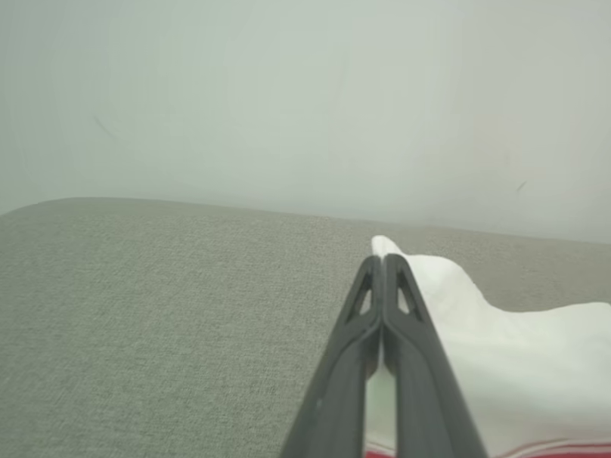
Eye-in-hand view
What is the distance between the camera and the point at (245, 403) (inches)? Round it. Leave out the unit. 8
I'm wondering how far the point at (150, 151) is from the point at (7, 454). Use inches. Round it. Leave out the unit. 17
At what distance from the camera does the point at (7, 454) appear (inches)? Round it. Leave out the unit. 8
What's the camera-distance offset of the point at (150, 151) beyond the point at (3, 433) (inches)? Round it. Leave out the unit. 14
The point at (108, 87) — depth (inches)? Round it. Leave out the unit. 21
Has the point at (318, 141) got more than 40 inches of space between it and the camera? Nope.
Please tell me the depth of the point at (379, 183) as seen from the camera. Use inches. Round it. Leave out the unit. 21
